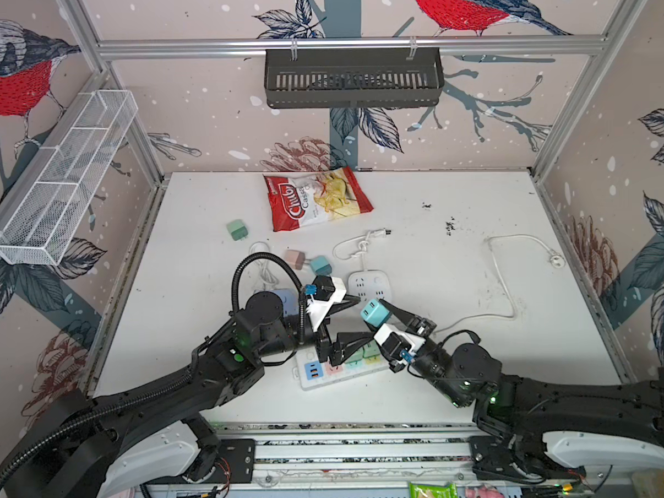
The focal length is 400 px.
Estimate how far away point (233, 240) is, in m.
1.081
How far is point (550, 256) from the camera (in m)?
1.026
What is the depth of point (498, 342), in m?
0.913
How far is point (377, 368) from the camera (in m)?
0.837
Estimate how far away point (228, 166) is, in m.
1.263
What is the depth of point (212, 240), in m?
1.085
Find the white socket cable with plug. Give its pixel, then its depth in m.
(347, 248), 1.054 m
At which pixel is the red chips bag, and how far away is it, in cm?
(295, 200), 109.9 cm
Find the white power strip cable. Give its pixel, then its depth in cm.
(556, 260), 100.5 cm
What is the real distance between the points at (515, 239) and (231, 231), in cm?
75.8
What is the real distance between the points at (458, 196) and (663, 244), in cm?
48.0
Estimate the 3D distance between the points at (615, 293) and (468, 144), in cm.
53.8
